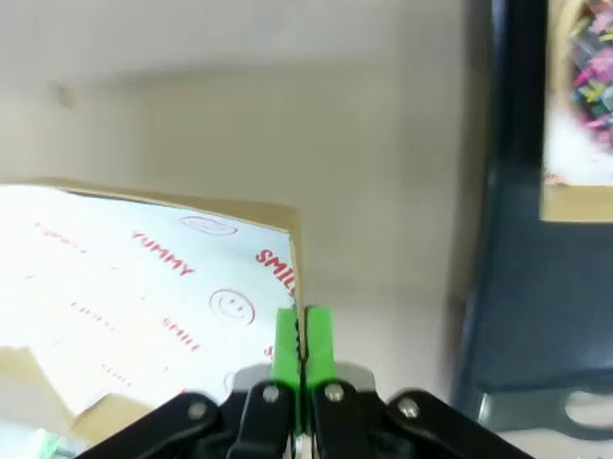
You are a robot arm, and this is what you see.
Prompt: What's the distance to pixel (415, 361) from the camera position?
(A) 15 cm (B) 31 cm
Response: B

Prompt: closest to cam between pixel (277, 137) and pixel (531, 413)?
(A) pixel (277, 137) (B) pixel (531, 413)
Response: A

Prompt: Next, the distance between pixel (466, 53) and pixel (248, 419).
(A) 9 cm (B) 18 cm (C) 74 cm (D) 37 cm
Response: B

